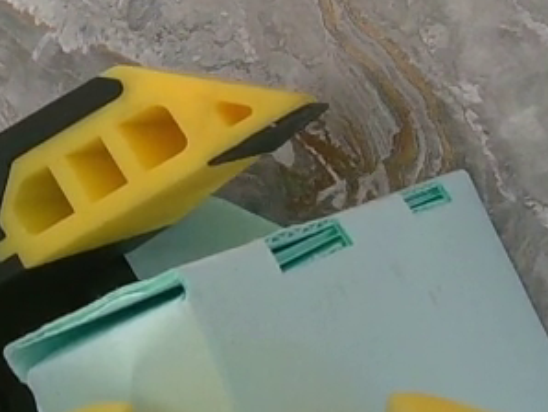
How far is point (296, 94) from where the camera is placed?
133 mm

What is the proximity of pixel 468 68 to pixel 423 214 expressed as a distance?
0.138ft

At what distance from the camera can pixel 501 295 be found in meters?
0.15

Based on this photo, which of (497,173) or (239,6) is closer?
(497,173)

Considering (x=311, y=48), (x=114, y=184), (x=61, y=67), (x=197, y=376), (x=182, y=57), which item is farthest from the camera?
(x=61, y=67)

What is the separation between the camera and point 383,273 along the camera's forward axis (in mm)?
124

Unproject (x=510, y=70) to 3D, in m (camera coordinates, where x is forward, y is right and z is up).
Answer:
(0.160, 0.052, 0.030)

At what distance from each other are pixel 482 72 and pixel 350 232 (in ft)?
0.21

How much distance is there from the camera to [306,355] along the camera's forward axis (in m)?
0.10

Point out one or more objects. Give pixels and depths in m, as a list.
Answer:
- paper box (398, 291): 0.124 m

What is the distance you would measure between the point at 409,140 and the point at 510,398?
65 millimetres

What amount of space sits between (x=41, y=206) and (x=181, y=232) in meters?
0.06

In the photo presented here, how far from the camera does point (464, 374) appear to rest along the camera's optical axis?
0.13 meters

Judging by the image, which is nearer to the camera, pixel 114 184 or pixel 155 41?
pixel 114 184

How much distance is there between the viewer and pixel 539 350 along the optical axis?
157 mm

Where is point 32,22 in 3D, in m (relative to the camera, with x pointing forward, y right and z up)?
(0.238, -0.082, 0.062)

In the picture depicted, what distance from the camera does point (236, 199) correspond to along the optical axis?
0.20 metres

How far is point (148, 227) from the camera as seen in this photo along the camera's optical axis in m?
0.16
